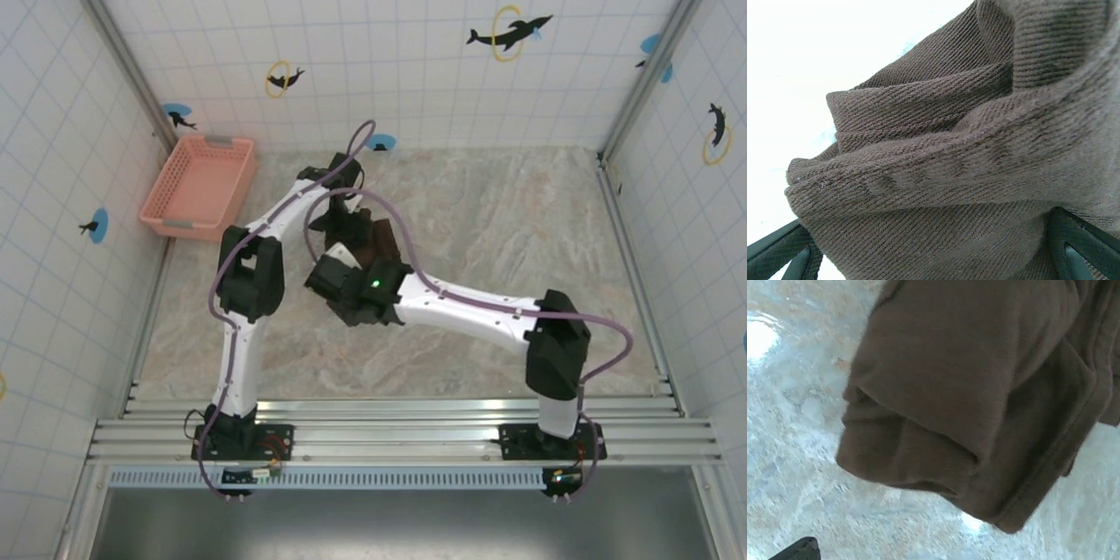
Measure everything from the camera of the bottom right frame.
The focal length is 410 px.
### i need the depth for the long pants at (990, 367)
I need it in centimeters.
Around 17.2 centimeters

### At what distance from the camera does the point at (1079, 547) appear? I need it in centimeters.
Around 27.3 centimeters

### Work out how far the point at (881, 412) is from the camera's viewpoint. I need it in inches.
Around 7.5 inches

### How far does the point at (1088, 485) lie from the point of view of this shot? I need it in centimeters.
Around 28.0 centimeters

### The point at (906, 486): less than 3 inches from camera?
No

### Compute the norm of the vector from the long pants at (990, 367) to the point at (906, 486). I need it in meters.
Around 0.064 meters

